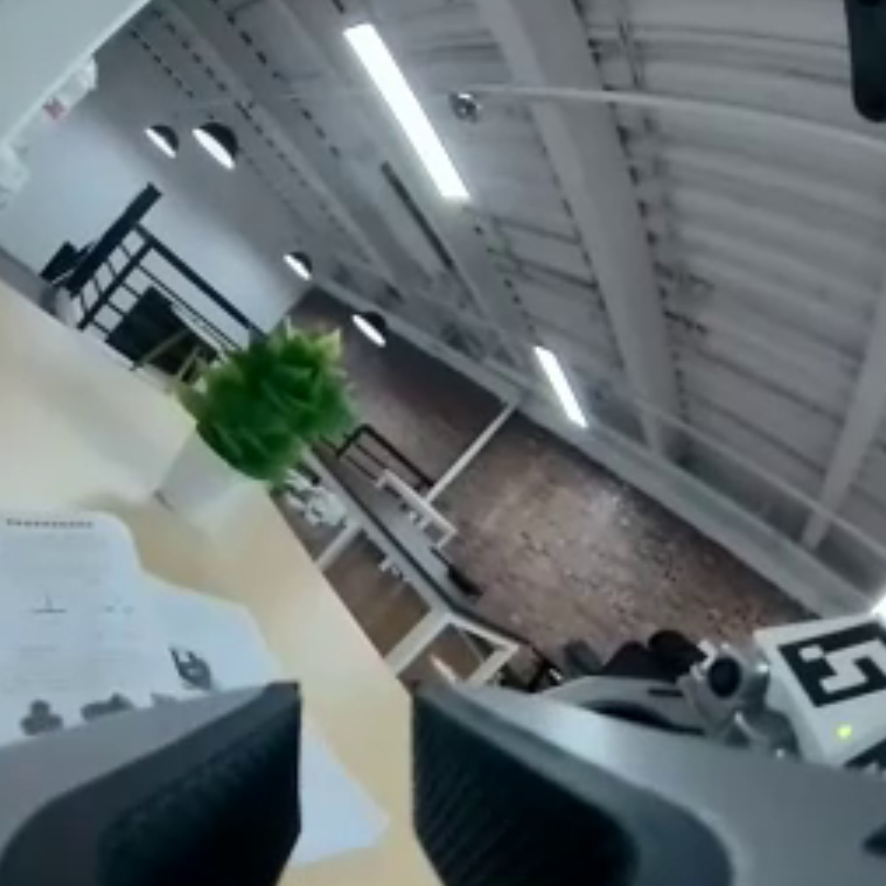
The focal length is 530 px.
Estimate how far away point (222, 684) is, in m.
0.388
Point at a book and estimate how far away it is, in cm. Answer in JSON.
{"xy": [43, 639], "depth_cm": 26.1}
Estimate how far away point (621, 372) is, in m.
4.038
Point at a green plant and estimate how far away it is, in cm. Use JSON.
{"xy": [274, 400], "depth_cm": 60.2}
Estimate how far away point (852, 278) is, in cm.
190.3
